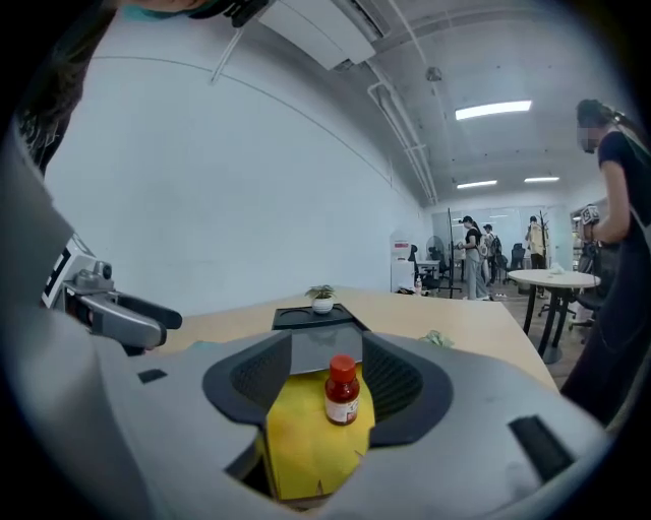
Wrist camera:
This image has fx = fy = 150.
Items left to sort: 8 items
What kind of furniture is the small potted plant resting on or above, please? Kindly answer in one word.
Table
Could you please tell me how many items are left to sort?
There are 8 items left to sort.
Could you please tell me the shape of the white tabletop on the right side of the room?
Round
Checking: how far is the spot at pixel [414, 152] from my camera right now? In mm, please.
2384
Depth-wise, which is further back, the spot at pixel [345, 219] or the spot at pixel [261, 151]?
spot at pixel [345, 219]
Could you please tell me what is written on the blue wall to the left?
The wall on the left is actually white, and no writing is visible on it.
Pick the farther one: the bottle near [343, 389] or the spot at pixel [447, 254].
spot at pixel [447, 254]
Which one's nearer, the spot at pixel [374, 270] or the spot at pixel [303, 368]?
spot at pixel [303, 368]
